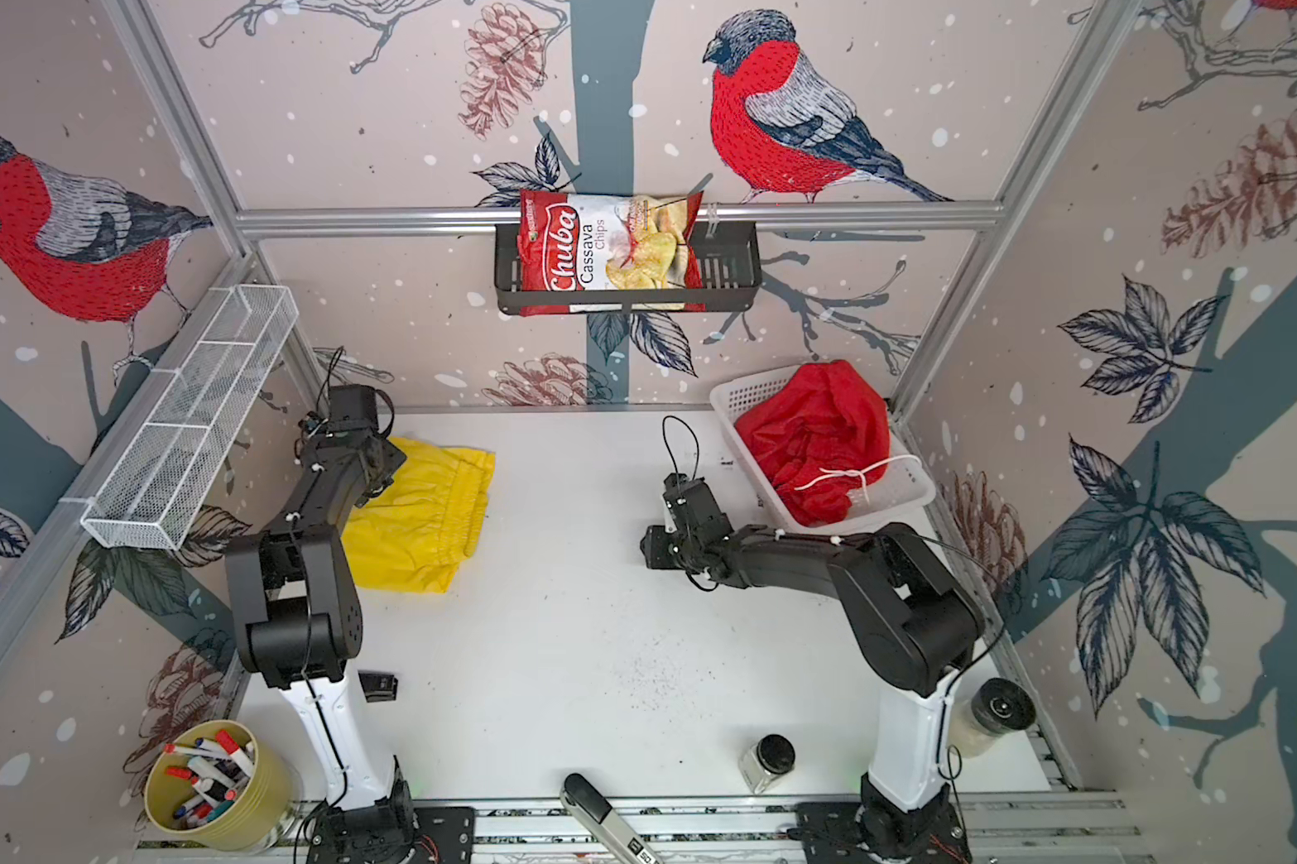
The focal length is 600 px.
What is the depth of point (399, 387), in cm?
125.7
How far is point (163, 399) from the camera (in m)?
0.758
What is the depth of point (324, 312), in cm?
110.7
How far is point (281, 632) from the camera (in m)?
0.522
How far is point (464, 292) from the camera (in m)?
1.096
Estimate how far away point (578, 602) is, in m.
0.959
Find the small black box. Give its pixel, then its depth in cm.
(381, 686), 84.3 cm
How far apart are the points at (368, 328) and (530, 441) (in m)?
0.396
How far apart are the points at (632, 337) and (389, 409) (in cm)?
52.9
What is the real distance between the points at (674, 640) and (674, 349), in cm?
57.6
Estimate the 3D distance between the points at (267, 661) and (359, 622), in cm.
8.3
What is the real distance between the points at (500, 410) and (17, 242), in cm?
78.9
